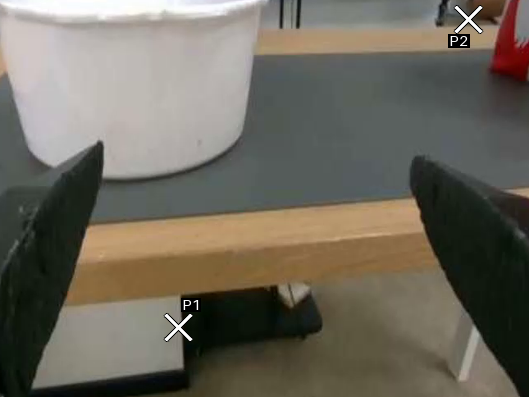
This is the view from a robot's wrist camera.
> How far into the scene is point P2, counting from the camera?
2098 mm.
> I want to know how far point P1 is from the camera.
1104 mm.
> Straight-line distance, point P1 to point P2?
1882 mm.
